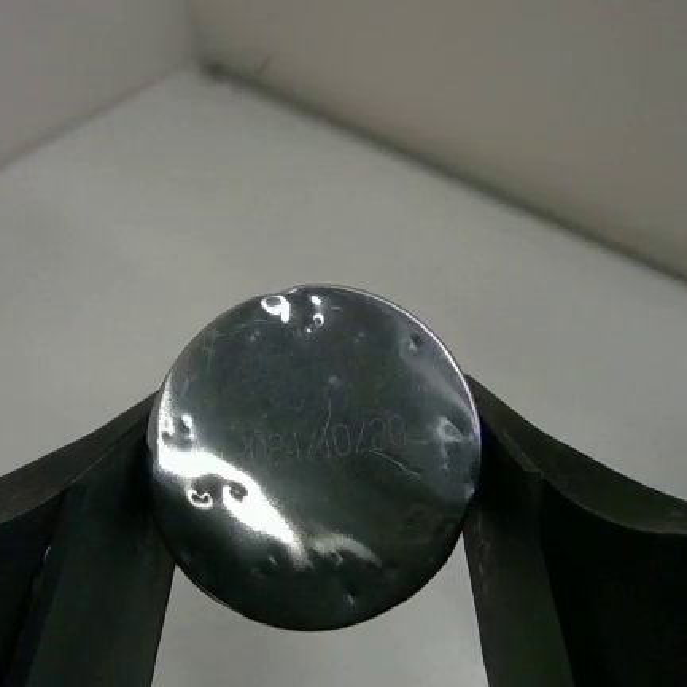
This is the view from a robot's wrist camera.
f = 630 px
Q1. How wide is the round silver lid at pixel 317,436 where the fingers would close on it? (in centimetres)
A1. 5.4

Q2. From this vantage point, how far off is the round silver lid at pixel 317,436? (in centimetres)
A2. 10.4

